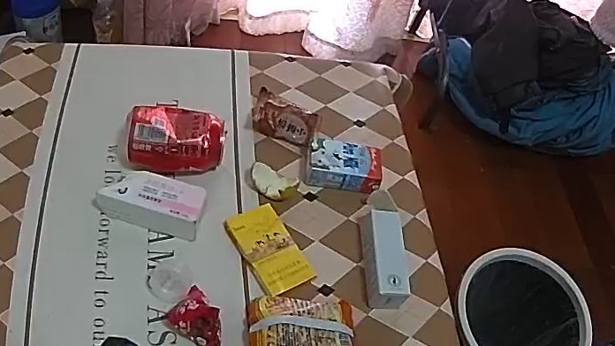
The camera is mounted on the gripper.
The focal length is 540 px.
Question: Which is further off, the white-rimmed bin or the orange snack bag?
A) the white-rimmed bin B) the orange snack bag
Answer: A)

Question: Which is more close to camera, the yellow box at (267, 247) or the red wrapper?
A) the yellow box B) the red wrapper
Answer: B)

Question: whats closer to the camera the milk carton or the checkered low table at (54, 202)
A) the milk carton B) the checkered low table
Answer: B)

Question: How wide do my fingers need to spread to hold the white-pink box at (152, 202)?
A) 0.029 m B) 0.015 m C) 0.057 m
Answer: C)

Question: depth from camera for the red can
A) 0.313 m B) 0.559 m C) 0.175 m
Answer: B)

